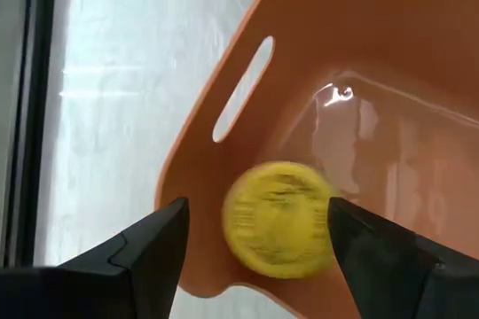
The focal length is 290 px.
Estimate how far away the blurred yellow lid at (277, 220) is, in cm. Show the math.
Actual span ≈ 5.2 cm
Endpoints: (275, 277), (280, 161)
Span in the image = √((280 - 275)² + (277 - 161)²) = 116 px
Distance from the camera = focal length · actual span / span in the image = 290 · 5.2 / 116 = 13.0 cm
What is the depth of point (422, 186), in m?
0.209
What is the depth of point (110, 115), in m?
0.271
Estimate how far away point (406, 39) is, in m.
0.176
